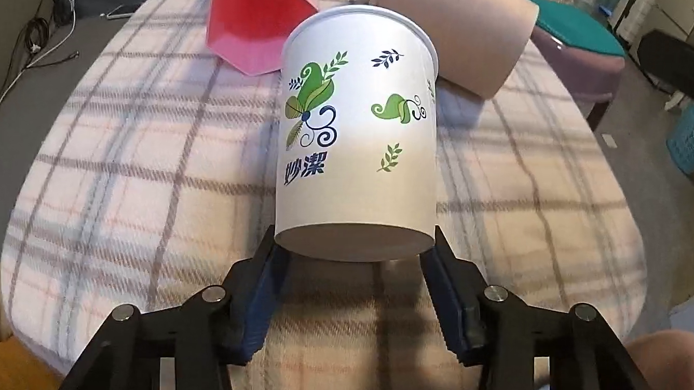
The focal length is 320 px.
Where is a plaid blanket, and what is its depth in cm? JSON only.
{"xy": [150, 189], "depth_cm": 13.1}
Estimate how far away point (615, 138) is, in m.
1.04
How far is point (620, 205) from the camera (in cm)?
15.9
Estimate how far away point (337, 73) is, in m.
0.10
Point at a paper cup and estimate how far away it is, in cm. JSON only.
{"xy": [357, 119], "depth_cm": 9.2}
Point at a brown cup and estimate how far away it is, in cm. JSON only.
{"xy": [478, 23], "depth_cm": 15.3}
